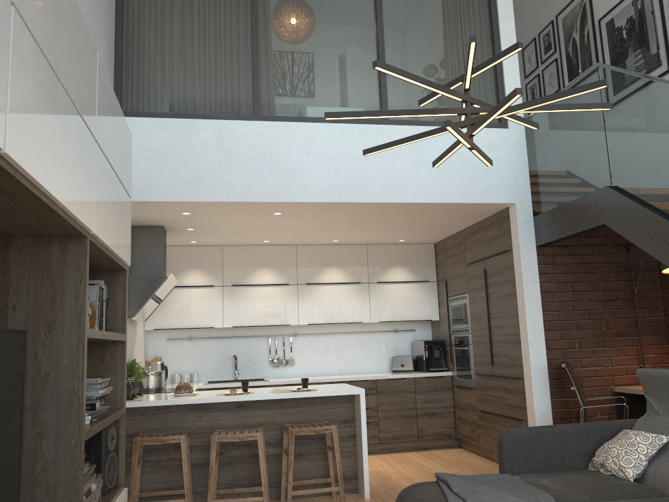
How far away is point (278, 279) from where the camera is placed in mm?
6891

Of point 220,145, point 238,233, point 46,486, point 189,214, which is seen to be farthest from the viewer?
point 238,233

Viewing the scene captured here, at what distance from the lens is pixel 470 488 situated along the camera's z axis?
10.0 feet

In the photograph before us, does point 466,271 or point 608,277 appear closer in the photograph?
point 608,277

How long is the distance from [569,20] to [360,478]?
5490 millimetres

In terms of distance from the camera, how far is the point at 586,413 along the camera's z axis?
4.59 meters

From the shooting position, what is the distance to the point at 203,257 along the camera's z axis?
267 inches

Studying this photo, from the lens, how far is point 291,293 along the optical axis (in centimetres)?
689

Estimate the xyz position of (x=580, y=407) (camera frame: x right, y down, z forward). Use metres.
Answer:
(2.13, 1.36, 5.12)

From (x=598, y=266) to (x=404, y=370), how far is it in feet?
8.79

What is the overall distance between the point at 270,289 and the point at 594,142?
3.81 m

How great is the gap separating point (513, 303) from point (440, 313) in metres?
1.83

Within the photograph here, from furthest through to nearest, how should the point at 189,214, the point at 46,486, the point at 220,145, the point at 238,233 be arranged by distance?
the point at 238,233 > the point at 189,214 > the point at 220,145 > the point at 46,486

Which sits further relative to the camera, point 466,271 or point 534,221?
point 466,271

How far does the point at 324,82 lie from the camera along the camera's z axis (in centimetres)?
521

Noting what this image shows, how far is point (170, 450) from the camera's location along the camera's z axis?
4.65 m

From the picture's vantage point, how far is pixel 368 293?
23.2 ft

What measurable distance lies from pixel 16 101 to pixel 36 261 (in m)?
0.98

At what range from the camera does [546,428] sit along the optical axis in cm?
366

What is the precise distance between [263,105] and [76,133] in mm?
3081

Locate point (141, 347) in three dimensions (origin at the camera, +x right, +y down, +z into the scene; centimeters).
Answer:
(-207, 104, 633)

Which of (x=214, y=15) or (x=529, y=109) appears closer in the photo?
(x=529, y=109)

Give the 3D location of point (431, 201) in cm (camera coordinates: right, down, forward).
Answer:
(85, -44, 516)
